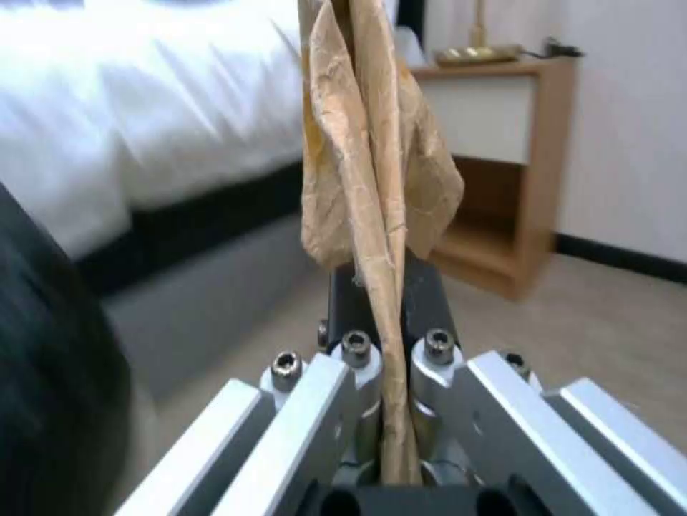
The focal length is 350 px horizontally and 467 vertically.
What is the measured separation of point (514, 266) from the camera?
2.983 ft

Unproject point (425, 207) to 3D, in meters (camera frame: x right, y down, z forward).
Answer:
(0.032, -0.015, 0.140)

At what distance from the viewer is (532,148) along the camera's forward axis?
0.781m

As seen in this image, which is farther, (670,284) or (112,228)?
(670,284)

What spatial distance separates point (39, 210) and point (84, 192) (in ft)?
0.179

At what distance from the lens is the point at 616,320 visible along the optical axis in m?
0.818

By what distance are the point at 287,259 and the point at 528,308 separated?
624 mm

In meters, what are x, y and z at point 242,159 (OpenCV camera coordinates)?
(-0.206, -0.150, 0.703)

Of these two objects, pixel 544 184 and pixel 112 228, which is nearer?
pixel 112 228

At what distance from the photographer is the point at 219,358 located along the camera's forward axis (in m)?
0.781

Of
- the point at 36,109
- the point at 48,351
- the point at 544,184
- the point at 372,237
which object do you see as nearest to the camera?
the point at 372,237

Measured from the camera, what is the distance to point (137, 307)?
2.112ft

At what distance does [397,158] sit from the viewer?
113mm

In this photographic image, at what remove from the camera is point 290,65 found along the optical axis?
751 mm

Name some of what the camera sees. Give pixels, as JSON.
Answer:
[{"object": "bag", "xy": [373, 158]}]

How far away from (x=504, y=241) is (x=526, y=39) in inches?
17.04

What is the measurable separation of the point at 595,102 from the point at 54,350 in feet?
3.782

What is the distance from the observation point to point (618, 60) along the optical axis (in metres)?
0.865
